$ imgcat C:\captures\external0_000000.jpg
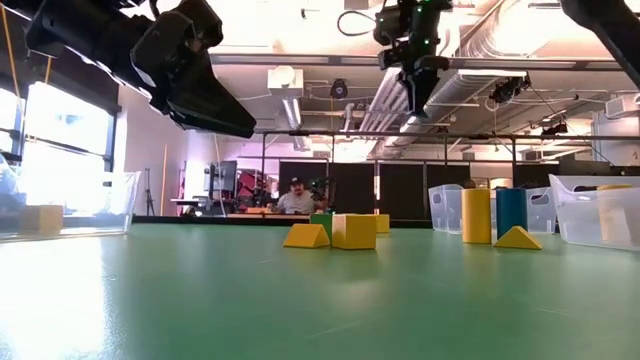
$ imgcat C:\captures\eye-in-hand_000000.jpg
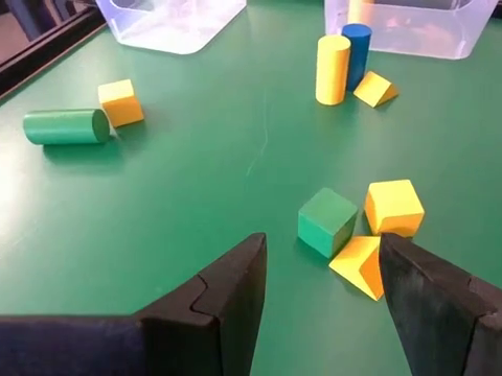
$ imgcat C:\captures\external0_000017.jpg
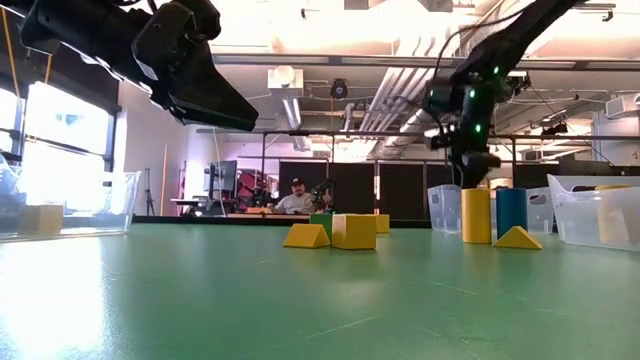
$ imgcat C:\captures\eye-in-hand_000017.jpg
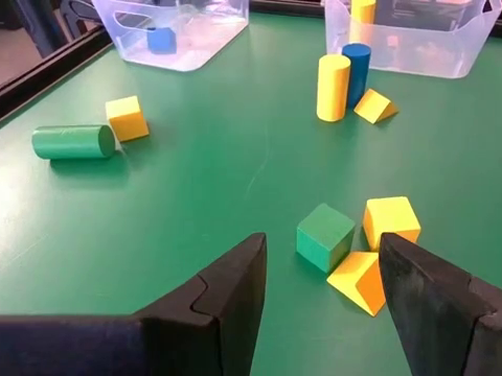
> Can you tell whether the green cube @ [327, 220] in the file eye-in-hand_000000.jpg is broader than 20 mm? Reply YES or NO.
YES
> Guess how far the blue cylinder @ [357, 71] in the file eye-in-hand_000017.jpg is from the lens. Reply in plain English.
It's about 342 mm away.
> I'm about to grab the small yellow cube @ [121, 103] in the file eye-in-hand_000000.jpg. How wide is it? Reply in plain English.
Roughly 33 mm.
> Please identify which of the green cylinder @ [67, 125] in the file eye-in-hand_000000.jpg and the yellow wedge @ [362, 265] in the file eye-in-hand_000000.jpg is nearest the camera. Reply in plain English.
Pretty sure it's the yellow wedge.
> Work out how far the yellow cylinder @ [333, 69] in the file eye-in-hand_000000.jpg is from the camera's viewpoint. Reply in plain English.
319 mm, roughly.
